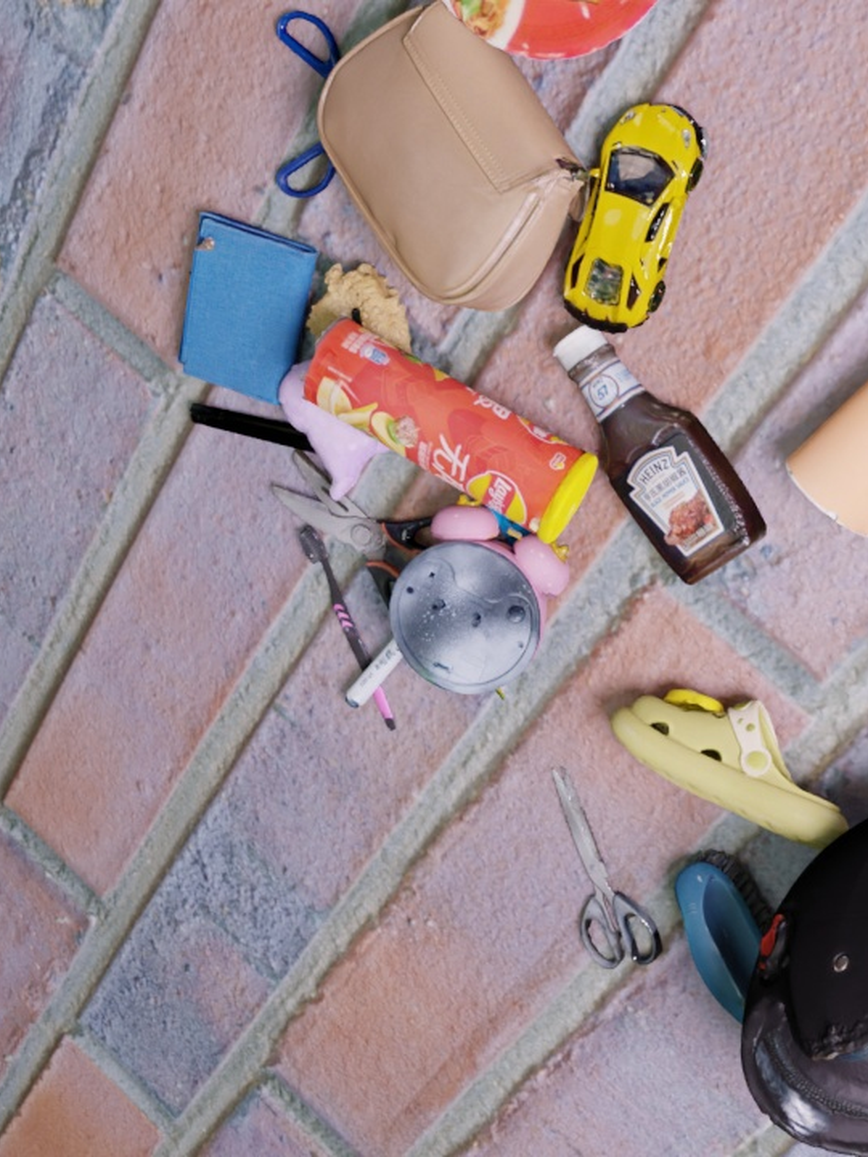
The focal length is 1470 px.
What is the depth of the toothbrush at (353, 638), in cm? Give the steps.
Edges: (302, 524), (396, 722)
Actual size parallel to the image plane ≈ 18.4 cm
Size in the image = √((396 − 302)² + (722 − 524)²) = 219 px
Distance = focal length × actual size / size in the image = 1470 × 18.4 / 219 = 123.5 cm
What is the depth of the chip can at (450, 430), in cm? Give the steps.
Edges: (309, 361), (577, 509)
Actual size parallel to the image plane ≈ 22.0 cm
Size in the image = √((577 − 309)² + (509 − 361)²) = 306 px
Distance = focal length × actual size / size in the image = 1470 × 22.0 / 306 = 105.7 cm
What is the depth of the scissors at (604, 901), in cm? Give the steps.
Edges: (551, 770), (660, 955)
Actual size parallel to the image plane ≈ 17.4 cm
Size in the image = √((660 − 551)² + (955 − 770)²) = 215 px
Distance = focal length × actual size / size in the image = 1470 × 17.4 / 215 = 119.0 cm
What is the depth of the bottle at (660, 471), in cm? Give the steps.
Edges: (574, 329), (729, 561)
Actual size parallel to the image plane ≈ 19.8 cm
Size in the image = √((729 − 574)² + (561 − 329)²) = 279 px
Distance = focal length × actual size / size in the image = 1470 × 19.8 / 279 = 104.3 cm
